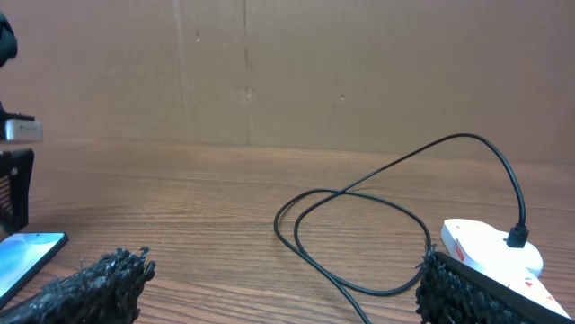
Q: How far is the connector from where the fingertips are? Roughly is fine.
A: about 30 centimeters
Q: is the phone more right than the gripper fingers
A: no
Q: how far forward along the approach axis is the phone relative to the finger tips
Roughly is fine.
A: about 20 centimeters
